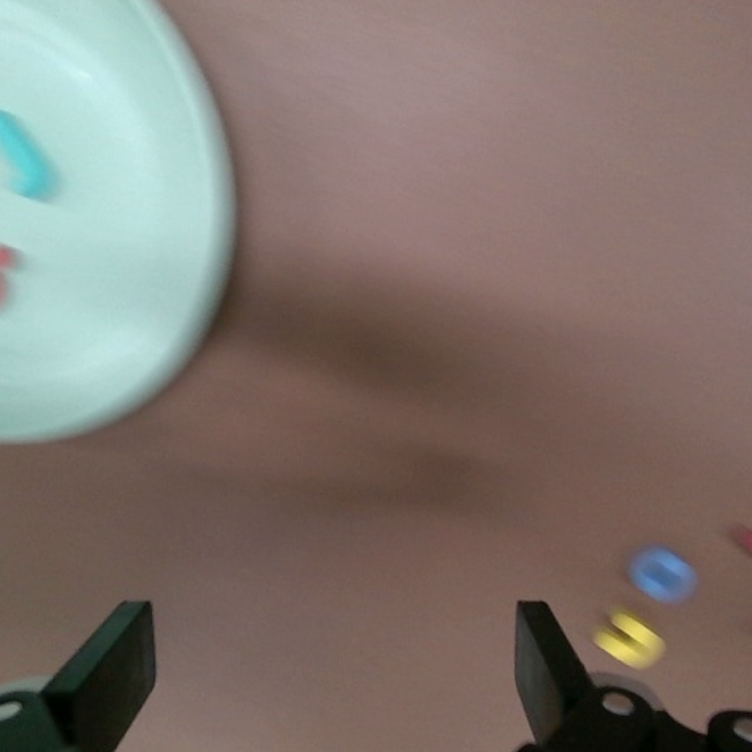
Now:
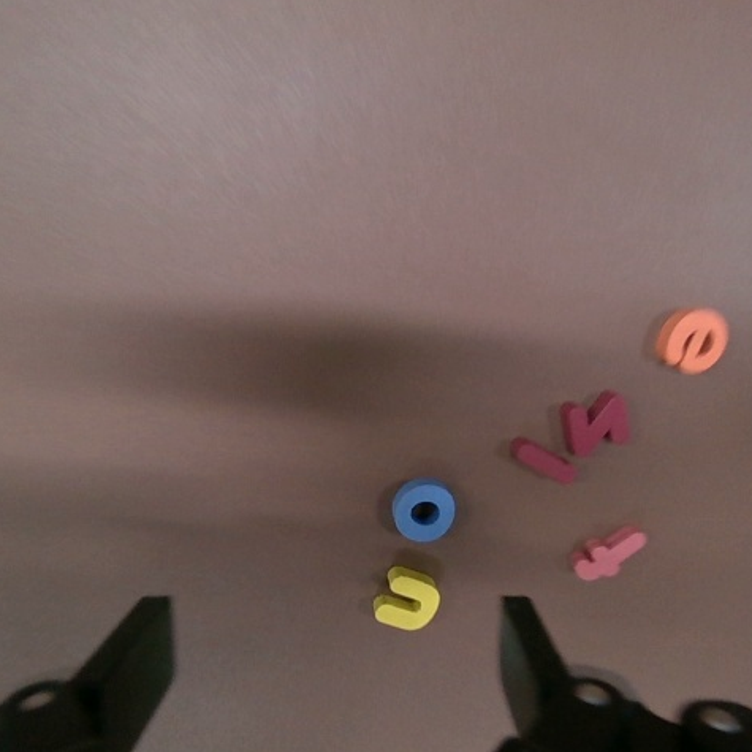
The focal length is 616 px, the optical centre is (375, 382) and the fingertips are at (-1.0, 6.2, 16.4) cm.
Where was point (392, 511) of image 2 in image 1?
[632, 568]
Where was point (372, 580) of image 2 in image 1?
[598, 614]
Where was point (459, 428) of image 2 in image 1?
[703, 516]
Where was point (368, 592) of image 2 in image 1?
[592, 622]
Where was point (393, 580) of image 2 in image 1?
[614, 615]
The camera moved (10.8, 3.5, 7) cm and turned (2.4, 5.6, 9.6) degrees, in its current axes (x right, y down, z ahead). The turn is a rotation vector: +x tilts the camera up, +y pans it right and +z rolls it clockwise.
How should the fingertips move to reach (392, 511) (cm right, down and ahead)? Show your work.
In image 1: (632, 568)
Lens distortion: small
Without the rotation = (632, 568) rotated by (-2.4, -5.6, -9.6) degrees = (595, 549)
Disparity in x = 595 - 392 = 203 px
Pixels from centre = 595 - 375 = 220 px
Depth = (focal length * move right - pixels from centre * move ahead) / disparity = (616 * 10.8 - 220 * 7) / 203 = (6652.8 - 1540) / 203 = 5112.8 / 203 = 25.2 cm
Right of the camera = (x - centre x) * depth / focal length = (392 - 375) * 25.2 / 616 = 0.7 cm
Down from the camera = (y - centre y) * depth / focal length = (511 - 382) * 25.2 / 616 = 5.3 cm
From the fingertips = (right, down, depth) - fingertips = (0.7, 5.3, 25.2) - (-1.0, 6.2, 16.4) = (1.7, -0.9, 8.8) cm
Would closing now pinch that exact spot? no
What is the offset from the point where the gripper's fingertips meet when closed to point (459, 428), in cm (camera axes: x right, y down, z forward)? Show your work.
In image 1: (703, 516)
Lens distortion: small
Without the rotation = (703, 516) rotated by (-2.4, -5.6, -9.6) degrees = (651, 486)
Disparity in x = 651 - 459 = 192 px
Pixels from centre = 651 - 375 = 276 px
Depth = (focal length * move right - pixels from centre * move ahead) / disparity = (616 * 10.8 - 276 * 7) / 192 = (6652.8 - 1932) / 192 = 4720.8 / 192 = 24.6 cm
Right of the camera = (x - centre x) * depth / focal length = (459 - 375) * 24.6 / 616 = 3.4 cm
Down from the camera = (y - centre y) * depth / focal length = (428 - 382) * 24.6 / 616 = 1.8 cm
From the fingertips = (right, down, depth) - fingertips = (3.4, 1.8, 24.6) - (-1.0, 6.2, 16.4) = (4.4, -4.4, 8.2) cm
Would closing now pinch that exact spot? no
